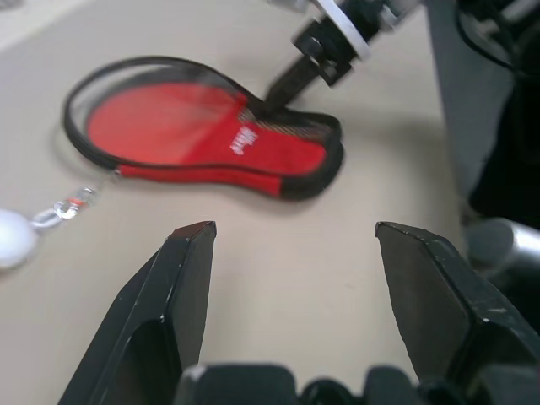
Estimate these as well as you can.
Q: What is the depth value of point (x=318, y=181)? Roughly is fine. Tell me briefly.
A: It's about 27 cm away.
Q: From where this photo was taken, how far away is point (x=487, y=289)? Roughly is fine. Tell me briefly.
A: I'd estimate 6 cm.
Q: Checking: how far is point (x=449, y=159) from my camera right now? Roughly is fine. Tell me briefly.
A: It's roughly 33 cm from the lens.
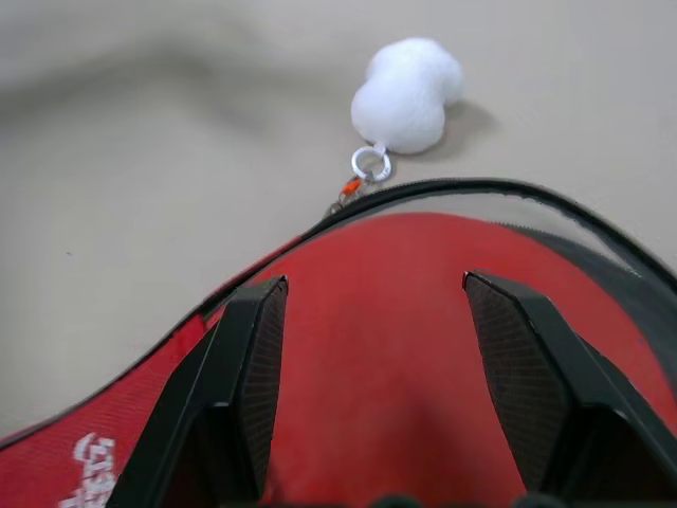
Q: What is the depth value of point (x=510, y=306)? Roughly is fine. Tell me briefly.
A: It's about 8 cm away.
Q: From where this photo was taken, how far away is point (x=357, y=216)? Roughly is fine. Tell me briefly.
A: I'd estimate 20 cm.
Q: Checking: how far is point (x=593, y=242) from my camera right now? Roughly is fine. Tell me briefly.
A: It's roughly 19 cm from the lens.
